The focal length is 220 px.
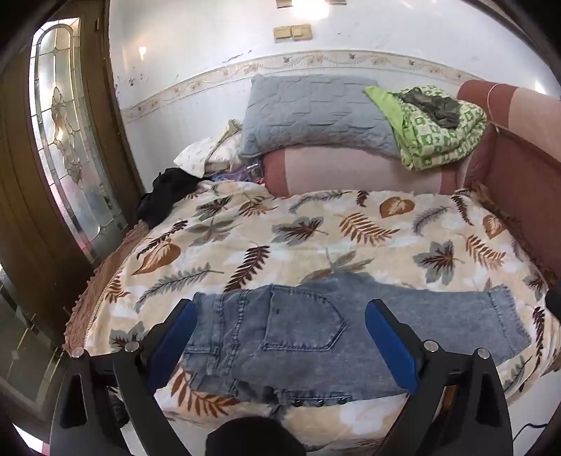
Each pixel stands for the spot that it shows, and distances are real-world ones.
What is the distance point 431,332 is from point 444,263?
21.3 centimetres

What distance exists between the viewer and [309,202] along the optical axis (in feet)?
2.35

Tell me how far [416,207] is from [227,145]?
750 mm

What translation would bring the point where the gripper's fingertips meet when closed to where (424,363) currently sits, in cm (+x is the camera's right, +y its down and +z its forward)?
(5.4, 1.0, -7.4)

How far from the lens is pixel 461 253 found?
1.355ft

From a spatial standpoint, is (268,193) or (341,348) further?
(268,193)

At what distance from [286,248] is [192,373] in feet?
1.17

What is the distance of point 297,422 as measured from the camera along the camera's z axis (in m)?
0.23

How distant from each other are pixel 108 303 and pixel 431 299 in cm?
74.3

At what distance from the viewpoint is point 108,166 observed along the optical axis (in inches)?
34.04

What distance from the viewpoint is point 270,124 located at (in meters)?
0.69

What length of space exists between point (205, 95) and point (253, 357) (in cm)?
114.4

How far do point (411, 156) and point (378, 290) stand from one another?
51.3 centimetres

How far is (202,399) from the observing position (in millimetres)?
263

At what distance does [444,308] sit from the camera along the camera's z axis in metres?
0.30

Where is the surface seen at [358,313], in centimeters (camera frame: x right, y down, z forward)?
(13.5, 12.4, 33.9)

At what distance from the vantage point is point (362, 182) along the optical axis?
73.3 centimetres

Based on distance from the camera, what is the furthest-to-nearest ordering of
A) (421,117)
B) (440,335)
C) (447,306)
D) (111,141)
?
(111,141) > (421,117) > (447,306) > (440,335)

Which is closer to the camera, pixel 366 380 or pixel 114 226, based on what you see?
pixel 366 380

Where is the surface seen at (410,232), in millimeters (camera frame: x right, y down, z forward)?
(358, -26, 513)

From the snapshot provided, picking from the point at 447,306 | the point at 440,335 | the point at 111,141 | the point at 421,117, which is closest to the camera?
the point at 440,335

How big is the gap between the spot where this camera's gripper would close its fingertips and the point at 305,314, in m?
0.24

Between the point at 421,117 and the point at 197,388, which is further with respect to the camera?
the point at 421,117

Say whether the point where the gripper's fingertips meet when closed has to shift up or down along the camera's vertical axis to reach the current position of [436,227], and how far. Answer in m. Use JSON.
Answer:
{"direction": "up", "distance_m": 0.077}

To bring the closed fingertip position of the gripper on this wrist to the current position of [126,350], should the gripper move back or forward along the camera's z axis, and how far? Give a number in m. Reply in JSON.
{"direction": "back", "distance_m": 0.070}

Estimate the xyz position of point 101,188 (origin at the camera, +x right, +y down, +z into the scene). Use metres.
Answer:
(-0.970, -0.289, 0.845)

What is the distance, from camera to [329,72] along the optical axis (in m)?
0.73
